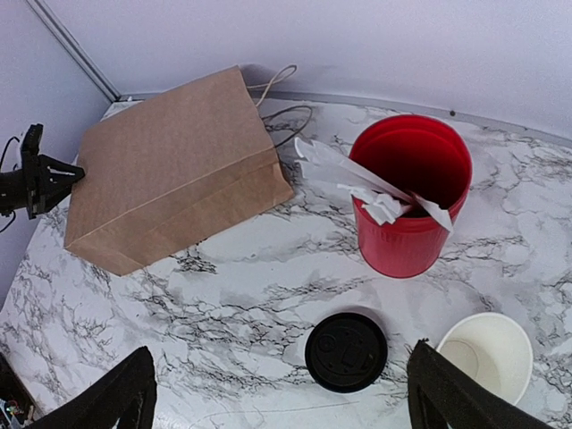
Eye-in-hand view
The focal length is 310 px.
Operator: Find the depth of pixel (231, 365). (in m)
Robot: 0.339 m
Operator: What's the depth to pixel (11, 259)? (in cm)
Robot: 55.9 cm
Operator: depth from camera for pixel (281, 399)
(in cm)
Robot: 30.5 cm
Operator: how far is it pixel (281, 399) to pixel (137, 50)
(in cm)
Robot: 71.2 cm
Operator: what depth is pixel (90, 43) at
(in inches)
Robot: 23.4 in
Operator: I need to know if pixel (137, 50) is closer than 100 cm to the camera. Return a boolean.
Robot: True
